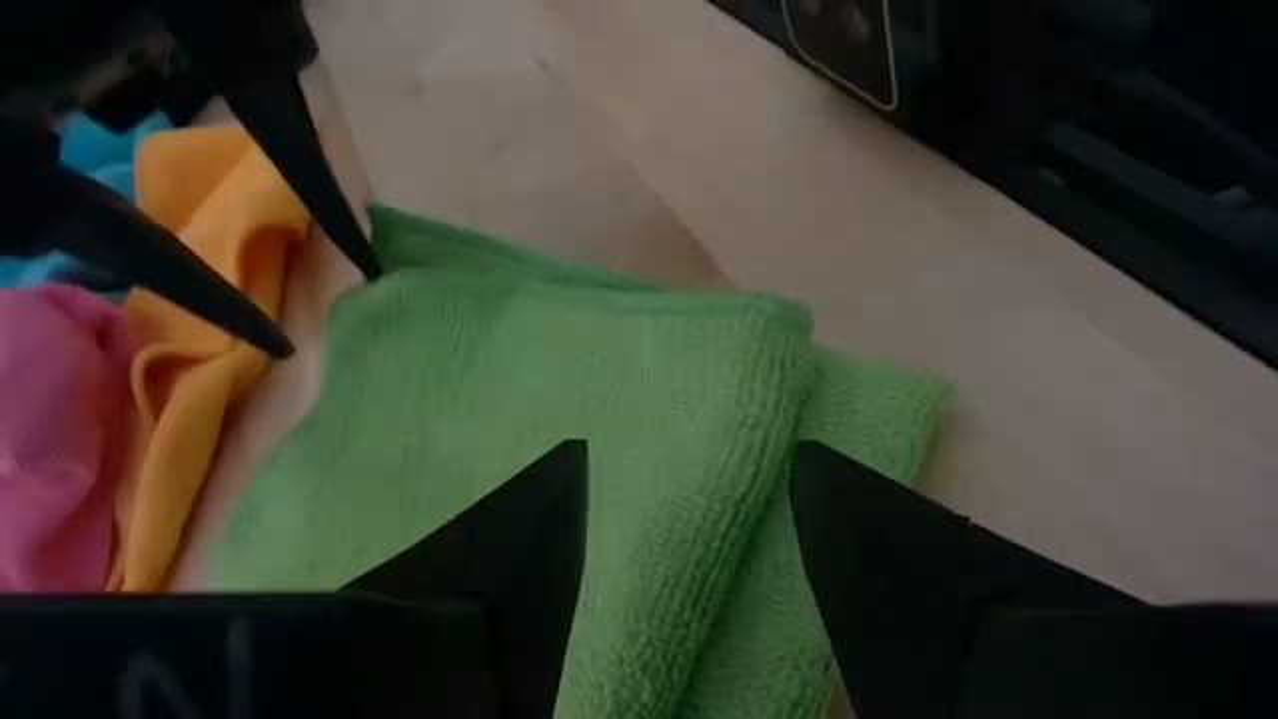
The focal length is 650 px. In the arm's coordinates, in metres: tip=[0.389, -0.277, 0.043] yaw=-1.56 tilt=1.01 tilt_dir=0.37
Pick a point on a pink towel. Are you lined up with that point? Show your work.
Pink towel: pixel (64, 332)
Where the gripper would land if lowered vertically: (766, 527)
Offset right in the picture ~ -0.277 m
Offset up in the picture ~ 0.113 m
Picture right, in the arm's axes = (cos(yaw), sin(yaw)) = (cos(-1.56), sin(-1.56)) = (0.011, -1.000)
Picture up, in the arm's axes = (-sin(yaw), cos(yaw)) = (1.000, 0.011)
Move = offset right * picture right + offset up * picture up = -0.277 * (0.011, -1.000) + 0.113 * (1.000, 0.011) = (0.110, 0.278) m
Target = tip + move = (0.389, -0.277) + (0.110, 0.278) = (0.499, 0.001) m
Distance to move = sqrt(0.110**2 + 0.278**2) = 0.299 m
Lined up (within 0.02 m)? 0.299 >= 0.02, so no
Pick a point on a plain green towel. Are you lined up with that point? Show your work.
Plain green towel: pixel (508, 352)
Where the gripper would land if lowered vertically: (766, 527)
Offset right in the picture ~ -0.067 m
Offset up in the picture ~ 0.059 m
Picture right, in the arm's axes = (cos(yaw), sin(yaw)) = (cos(-1.56), sin(-1.56)) = (0.011, -1.000)
Picture up, in the arm's axes = (-sin(yaw), cos(yaw)) = (1.000, 0.011)
Move = offset right * picture right + offset up * picture up = -0.067 * (0.011, -1.000) + 0.059 * (1.000, 0.011) = (0.058, 0.068) m
Target = tip + move = (0.389, -0.277) + (0.058, 0.068) = (0.447, -0.209) m
Distance to move = sqrt(0.058**2 + 0.068**2) = 0.089 m
Lined up (within 0.02 m)? 0.089 >= 0.02, so no
